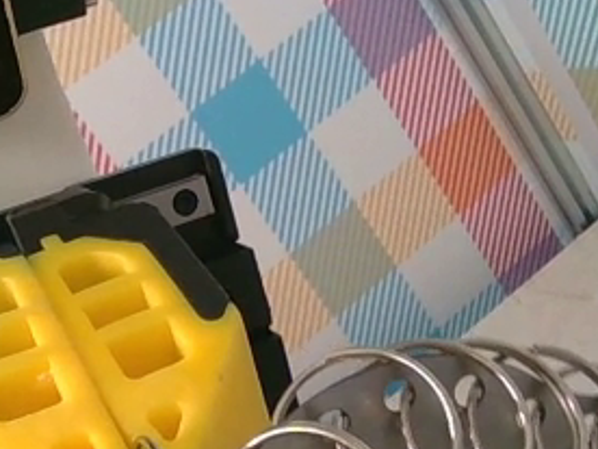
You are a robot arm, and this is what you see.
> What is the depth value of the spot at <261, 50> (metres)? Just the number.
0.838
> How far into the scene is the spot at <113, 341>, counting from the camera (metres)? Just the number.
0.125
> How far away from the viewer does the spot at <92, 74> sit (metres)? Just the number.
0.779
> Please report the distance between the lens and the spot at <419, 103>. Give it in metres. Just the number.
0.909
